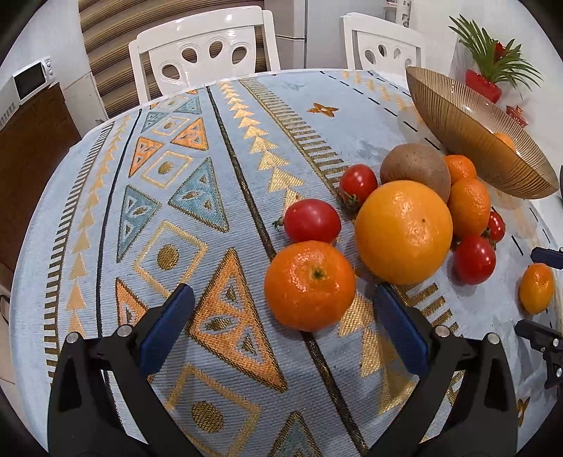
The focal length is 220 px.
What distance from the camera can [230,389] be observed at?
84 millimetres

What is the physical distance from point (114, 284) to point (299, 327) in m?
0.126

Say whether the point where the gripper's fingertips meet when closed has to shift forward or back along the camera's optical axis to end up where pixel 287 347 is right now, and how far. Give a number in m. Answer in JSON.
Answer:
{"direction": "back", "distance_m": 0.033}

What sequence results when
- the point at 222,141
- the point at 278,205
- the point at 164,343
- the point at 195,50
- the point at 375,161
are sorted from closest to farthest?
1. the point at 164,343
2. the point at 278,205
3. the point at 375,161
4. the point at 222,141
5. the point at 195,50

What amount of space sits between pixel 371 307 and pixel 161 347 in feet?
0.351

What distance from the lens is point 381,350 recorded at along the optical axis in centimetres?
9.3

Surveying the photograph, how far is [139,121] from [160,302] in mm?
302

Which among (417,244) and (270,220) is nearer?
(417,244)

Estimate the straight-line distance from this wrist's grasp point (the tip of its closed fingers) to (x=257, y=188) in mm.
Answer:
72

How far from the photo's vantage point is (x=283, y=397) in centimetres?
8.2

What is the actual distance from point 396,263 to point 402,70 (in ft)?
2.502

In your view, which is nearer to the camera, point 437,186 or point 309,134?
point 437,186

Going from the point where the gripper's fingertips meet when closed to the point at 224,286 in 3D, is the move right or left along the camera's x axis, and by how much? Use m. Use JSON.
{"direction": "left", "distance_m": 0.032}

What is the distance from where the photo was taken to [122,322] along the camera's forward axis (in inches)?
3.93

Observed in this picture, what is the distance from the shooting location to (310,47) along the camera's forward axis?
781 mm

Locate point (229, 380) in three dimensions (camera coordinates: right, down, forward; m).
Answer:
(-0.026, 0.078, 0.087)

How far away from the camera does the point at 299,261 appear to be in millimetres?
89

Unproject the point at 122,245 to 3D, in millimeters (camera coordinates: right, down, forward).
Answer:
(-120, 15, 133)

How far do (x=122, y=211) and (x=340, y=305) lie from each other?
0.602 feet

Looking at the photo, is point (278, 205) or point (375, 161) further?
point (375, 161)

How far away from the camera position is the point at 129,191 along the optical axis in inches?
6.59

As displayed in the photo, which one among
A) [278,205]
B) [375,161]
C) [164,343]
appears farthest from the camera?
[375,161]

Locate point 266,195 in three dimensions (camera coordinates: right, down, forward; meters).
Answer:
(-0.011, -0.022, 0.158)

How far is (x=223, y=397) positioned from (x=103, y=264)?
0.127 m

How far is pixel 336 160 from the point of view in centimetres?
18.1

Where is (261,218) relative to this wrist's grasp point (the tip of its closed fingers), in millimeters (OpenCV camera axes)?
(-13, -40, 15)

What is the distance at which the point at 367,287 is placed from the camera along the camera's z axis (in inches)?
4.54
